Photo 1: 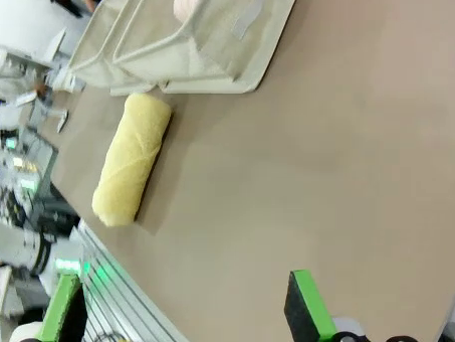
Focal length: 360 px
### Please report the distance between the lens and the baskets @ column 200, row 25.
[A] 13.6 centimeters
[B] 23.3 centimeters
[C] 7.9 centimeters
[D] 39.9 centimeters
D

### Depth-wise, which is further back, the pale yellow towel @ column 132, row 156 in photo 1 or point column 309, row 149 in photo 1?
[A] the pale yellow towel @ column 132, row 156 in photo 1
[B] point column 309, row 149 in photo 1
A

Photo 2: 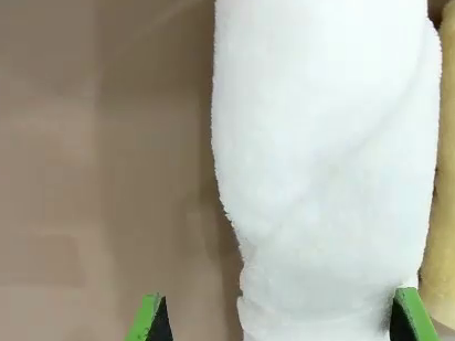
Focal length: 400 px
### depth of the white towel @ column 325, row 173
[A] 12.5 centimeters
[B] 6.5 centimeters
A

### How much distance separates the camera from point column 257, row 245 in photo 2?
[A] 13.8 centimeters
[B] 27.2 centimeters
A

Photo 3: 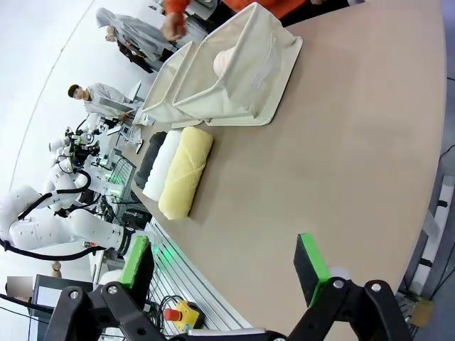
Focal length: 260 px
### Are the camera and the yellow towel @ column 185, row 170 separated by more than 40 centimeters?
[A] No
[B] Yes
B

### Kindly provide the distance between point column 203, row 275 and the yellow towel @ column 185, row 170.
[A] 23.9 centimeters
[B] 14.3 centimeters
A

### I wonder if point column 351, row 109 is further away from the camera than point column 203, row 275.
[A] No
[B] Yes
A

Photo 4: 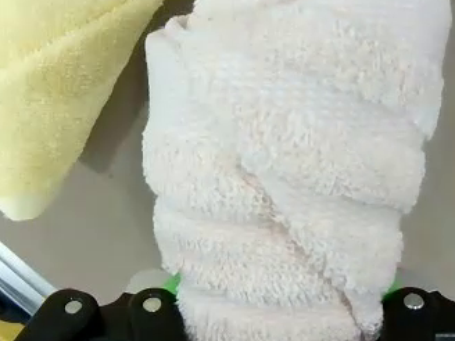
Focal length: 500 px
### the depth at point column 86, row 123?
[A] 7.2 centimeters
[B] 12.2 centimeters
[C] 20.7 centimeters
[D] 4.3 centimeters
C

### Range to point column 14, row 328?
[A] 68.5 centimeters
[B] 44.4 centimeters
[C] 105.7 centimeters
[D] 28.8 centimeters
B

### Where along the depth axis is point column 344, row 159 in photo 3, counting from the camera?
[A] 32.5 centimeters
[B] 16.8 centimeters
A

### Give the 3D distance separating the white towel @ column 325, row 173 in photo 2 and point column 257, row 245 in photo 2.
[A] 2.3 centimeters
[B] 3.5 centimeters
B

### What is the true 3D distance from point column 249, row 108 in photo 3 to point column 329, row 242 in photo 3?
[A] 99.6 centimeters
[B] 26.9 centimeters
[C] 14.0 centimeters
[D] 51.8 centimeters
B

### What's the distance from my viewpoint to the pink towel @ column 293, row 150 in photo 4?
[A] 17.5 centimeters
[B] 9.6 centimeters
B

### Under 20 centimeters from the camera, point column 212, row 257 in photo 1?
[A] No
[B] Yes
A

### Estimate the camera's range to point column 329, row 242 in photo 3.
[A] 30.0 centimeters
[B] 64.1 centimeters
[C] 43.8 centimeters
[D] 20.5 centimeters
A

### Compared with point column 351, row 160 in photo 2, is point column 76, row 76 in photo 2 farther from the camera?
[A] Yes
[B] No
A

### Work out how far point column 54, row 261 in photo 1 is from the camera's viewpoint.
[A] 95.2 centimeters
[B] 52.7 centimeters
A

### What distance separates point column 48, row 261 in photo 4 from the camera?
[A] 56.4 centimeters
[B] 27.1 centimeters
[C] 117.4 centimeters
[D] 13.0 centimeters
B

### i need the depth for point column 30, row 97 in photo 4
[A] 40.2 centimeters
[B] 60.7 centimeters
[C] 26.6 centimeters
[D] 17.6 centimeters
D

